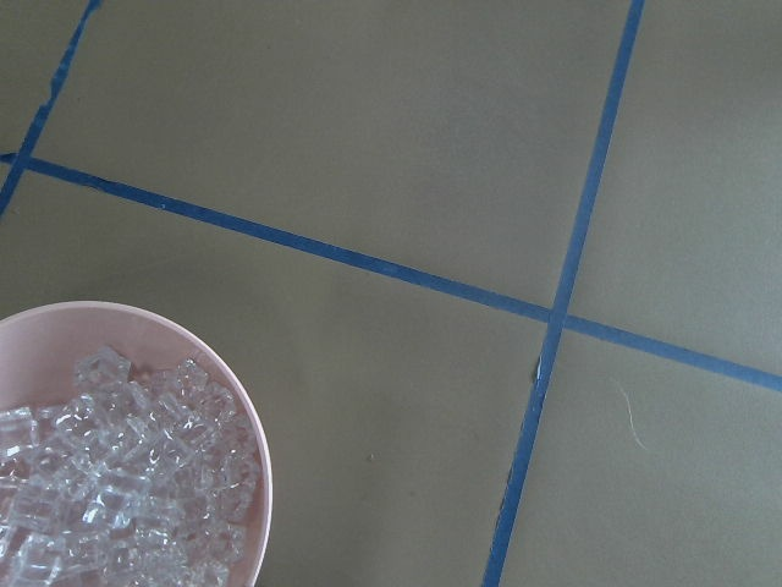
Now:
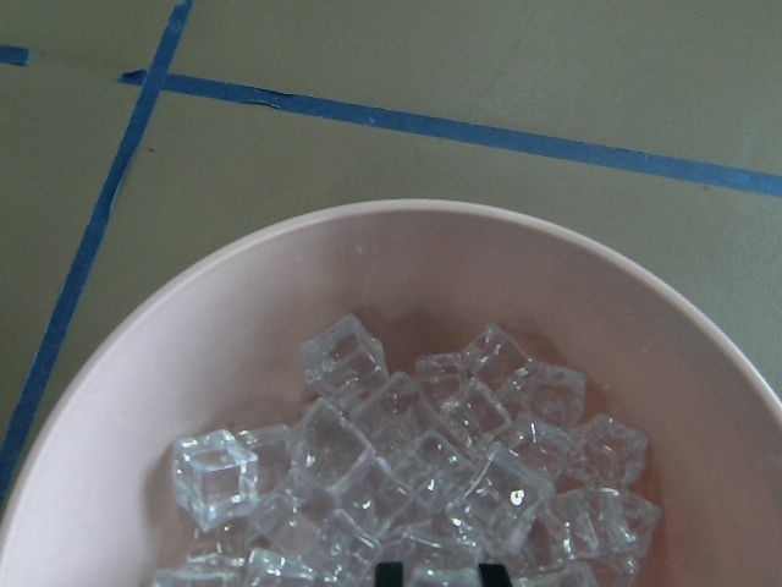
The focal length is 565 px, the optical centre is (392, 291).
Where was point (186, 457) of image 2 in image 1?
[1, 421]
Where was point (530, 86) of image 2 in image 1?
[271, 192]
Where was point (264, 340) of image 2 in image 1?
[48, 359]
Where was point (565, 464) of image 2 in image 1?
[216, 439]
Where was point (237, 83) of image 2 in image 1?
[77, 170]
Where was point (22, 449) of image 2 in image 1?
out of view
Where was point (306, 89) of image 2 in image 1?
[123, 179]
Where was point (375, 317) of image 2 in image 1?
[120, 348]
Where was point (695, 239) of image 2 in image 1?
[354, 305]
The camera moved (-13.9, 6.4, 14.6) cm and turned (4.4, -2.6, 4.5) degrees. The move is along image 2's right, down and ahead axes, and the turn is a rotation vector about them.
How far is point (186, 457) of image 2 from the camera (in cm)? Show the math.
Same point in image 1: (1, 421)
Lens distortion: small
With the camera's turn undone = (1, 421) rotated by (-4.4, 2.6, -4.5) degrees = (42, 492)
Parallax in x = 42 - 186 = -144 px
Pixels from centre = 42 - 392 = -350 px
Depth = (focal length * move right - pixels from centre * move ahead) / parallax = (565 * (-13.9) - (-350) * 14.6) / (-144) = (-7853.5 - (-5110)) / (-144) = -2743.5 / (-144) = 19.1 cm
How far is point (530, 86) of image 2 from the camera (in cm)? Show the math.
Same point in image 1: (271, 192)
Lens distortion: small
With the camera's turn undone = (271, 192) rotated by (-4.4, 2.6, -4.5) degrees = (293, 245)
Parallax in x = 293 - 530 = -237 px
Pixels from centre = 293 - 392 = -99 px
Depth = (focal length * move right - pixels from centre * move ahead) / parallax = (565 * (-13.9) - (-99) * 14.6) / (-237) = (-7853.5 - (-1445.4)) / (-237) = -6408.1 / (-237) = 27.0 cm
